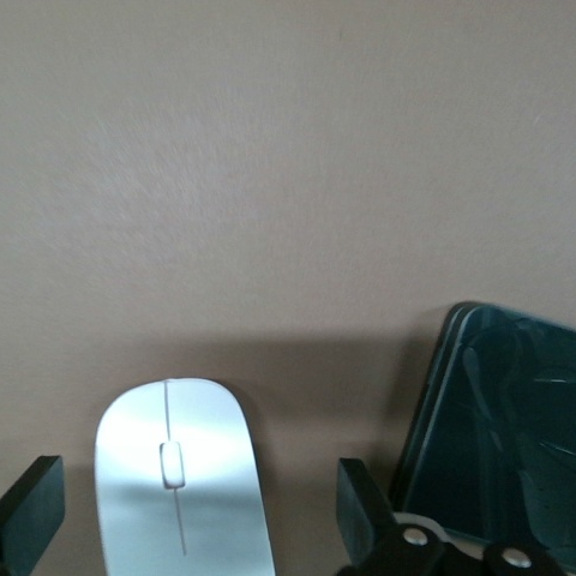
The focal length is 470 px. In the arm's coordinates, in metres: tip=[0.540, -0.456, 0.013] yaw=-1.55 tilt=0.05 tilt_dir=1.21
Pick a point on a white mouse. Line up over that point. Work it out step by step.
White mouse: at (177, 479)
Going straight down, the gripper lands at: (201, 469)
Offset right in the picture ≈ -0.008 m
Offset up in the picture ≈ -0.003 m
Picture right, in the arm's axes = (cos(yaw), sin(yaw)) = (cos(-1.55), sin(-1.55)) = (0.021, -1.000)
Picture up, in the arm's axes = (-sin(yaw), cos(yaw)) = (1.000, 0.021)
Move = offset right · picture right + offset up · picture up = -0.008 · (0.021, -1.000) + (-0.003) · (1.000, 0.021) = (-0.003, 0.008) m
New position = tip + move = (0.540, -0.456) + (-0.003, 0.008) = (0.537, -0.448) m
Distance to move = √((-0.003)² + 0.008²) = 0.009 m
Already lined up (within 0.02 m)? 0.009 < 0.02, so yes
